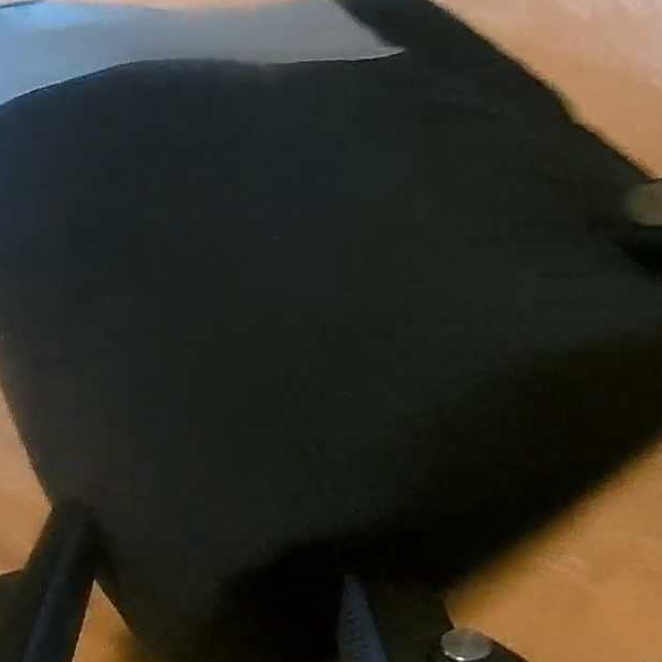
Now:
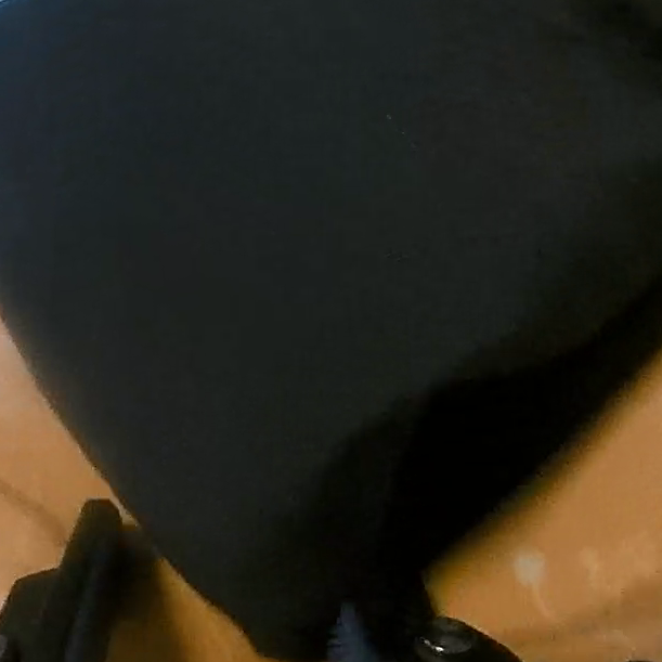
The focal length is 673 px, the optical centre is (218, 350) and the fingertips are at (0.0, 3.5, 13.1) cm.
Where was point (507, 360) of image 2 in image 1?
[444, 498]
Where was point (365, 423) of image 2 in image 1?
[320, 528]
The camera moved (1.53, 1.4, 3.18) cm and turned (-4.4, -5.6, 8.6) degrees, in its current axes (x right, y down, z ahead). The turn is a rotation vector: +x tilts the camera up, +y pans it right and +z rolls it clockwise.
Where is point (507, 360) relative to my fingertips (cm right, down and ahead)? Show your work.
In image 1: (444, 498)
Lens distortion: too large to triangulate
Depth ≈ 12.3 cm
Right of the camera ≈ 5.7 cm
Down from the camera ≈ 0.2 cm
Offset = (right, down, depth) - fingertips = (5.7, 0.2, 12.3) - (0.0, 3.5, 13.1) = (5.7, -3.3, -0.8) cm
If I closed now, would that point be between the fingertips? no
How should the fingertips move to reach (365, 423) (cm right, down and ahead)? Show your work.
In image 1: (320, 528)
Lens distortion: too large to triangulate
Depth ≈ 11.8 cm
Right of the camera = (x - centre x) * depth / focal length = (365 - 218) * 11.8 / 673 = 2.6 cm
Down from the camera = (y - centre y) * depth / focal length = (423 - 350) * 11.8 / 673 = 1.3 cm
Offset = (right, down, depth) - fingertips = (2.6, 1.3, 11.8) - (0.0, 3.5, 13.1) = (2.6, -2.2, -1.3) cm
If I closed now, would that point be between the fingertips? no
